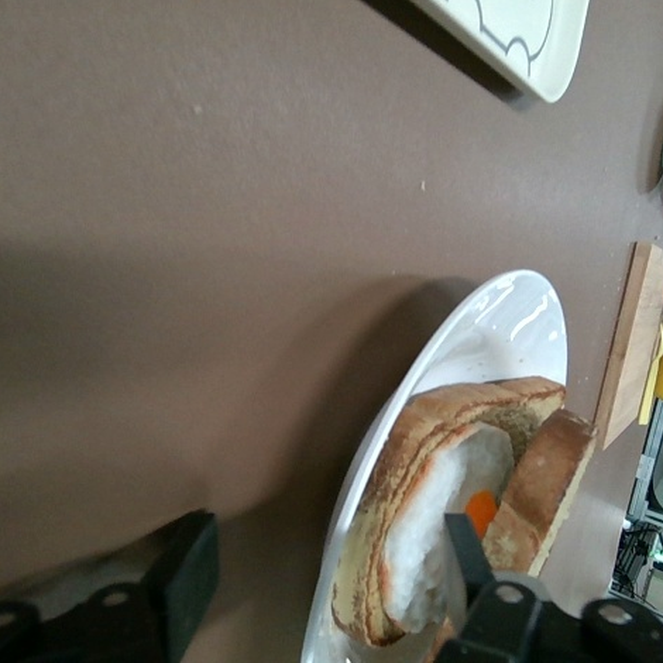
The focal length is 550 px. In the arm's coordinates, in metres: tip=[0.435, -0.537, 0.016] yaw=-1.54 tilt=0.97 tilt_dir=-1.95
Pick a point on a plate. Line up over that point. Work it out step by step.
Plate: at (505, 332)
Spot straight below the gripper: (280, 509)
Offset right in the picture ≈ 0.127 m
Offset up in the picture ≈ 0.020 m
Picture right, in the arm's axes = (cos(yaw), sin(yaw)) = (cos(-1.54), sin(-1.54)) = (0.031, -1.000)
Picture up, in the arm's axes = (-sin(yaw), cos(yaw)) = (1.000, 0.031)
Move = offset right × picture right + offset up × picture up = 0.127 × (0.031, -1.000) + 0.020 × (1.000, 0.031) = (0.024, -0.126) m
New position = tip + move = (0.435, -0.537) + (0.024, -0.126) = (0.459, -0.663) m
Length of the move = √(0.024² + (-0.126)²) = 0.128 m
Lined up to begin with (within 0.02 m)? 0.128 ≥ 0.02, so no
